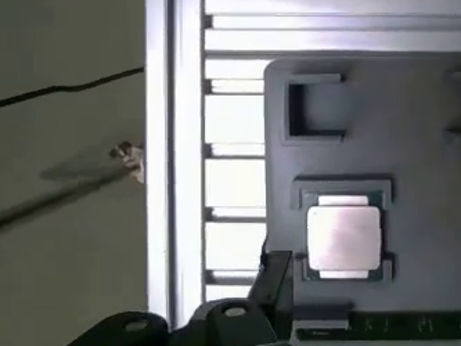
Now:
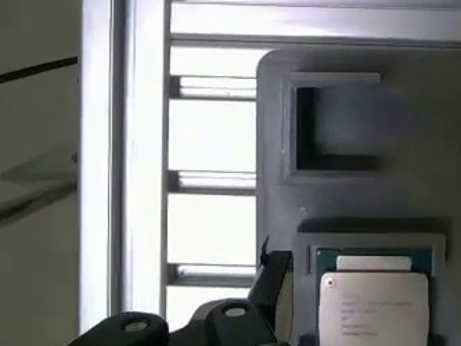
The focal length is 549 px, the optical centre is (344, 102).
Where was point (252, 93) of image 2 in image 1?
[261, 89]
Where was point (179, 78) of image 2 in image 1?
[211, 80]
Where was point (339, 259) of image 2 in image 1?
[320, 198]
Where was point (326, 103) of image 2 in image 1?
[310, 94]
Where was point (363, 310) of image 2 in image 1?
[337, 232]
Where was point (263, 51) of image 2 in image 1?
[268, 61]
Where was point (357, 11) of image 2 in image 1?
[332, 29]
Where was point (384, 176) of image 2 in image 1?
[351, 143]
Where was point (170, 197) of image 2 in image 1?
[207, 162]
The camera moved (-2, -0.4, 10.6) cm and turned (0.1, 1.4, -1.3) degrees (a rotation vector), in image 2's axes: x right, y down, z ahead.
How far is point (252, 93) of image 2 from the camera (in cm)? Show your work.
Same point in image 1: (261, 89)
Lens distortion: small
Without the rotation = (261, 89) rotated by (-0.1, -1.4, 1.3) degrees = (248, 88)
Disparity in y = 88 - 93 = -5 px, too small to triangulate
Estimated depth ≈ 22.7 cm
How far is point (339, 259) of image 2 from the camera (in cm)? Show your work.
Same point in image 1: (320, 198)
Lens distortion: small
Without the rotation = (320, 198) rotated by (-0.1, -1.4, 1.3) degrees = (304, 198)
Disparity in y = 198 - 259 = -61 px
Pixels from centre = 198 - 102 = 96 px
Depth = (focal length × move down - pixels from centre × move ahead) / disparity = (549 × (-0.4) - 96 × 10.6) / (-61) = (-219.6 - 1017.6) / (-61) = -1237.2 / (-61) = 20.3 cm
